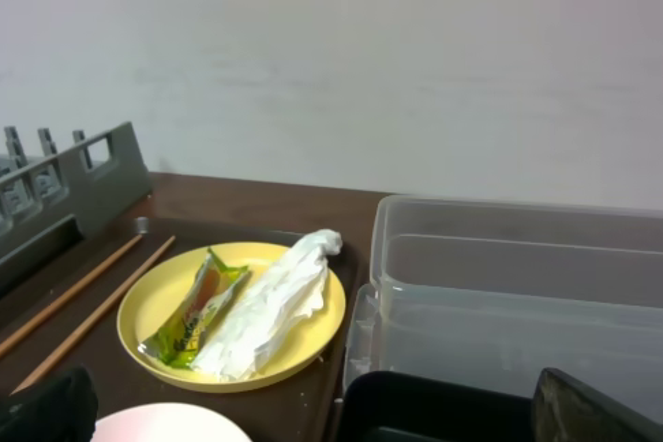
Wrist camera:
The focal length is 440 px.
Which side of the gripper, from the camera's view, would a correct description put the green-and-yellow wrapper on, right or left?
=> left
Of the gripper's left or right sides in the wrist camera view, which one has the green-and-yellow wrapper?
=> left
